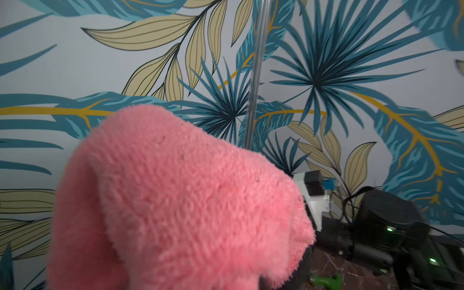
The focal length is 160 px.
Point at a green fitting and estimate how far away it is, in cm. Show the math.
Position in the image: (327, 281)
Edge pixels: (311, 282), (342, 282)
Span in the image = 342 − 311 = 31 px
Actual span ≈ 9.6 cm
Distance = focal length × actual span / span in the image = 160 × 9.6 / 31 = 49.5 cm
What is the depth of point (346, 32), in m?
0.49
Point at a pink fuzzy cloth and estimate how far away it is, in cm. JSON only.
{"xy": [166, 183], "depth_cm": 5.3}
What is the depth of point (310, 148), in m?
0.70
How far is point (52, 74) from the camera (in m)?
0.30
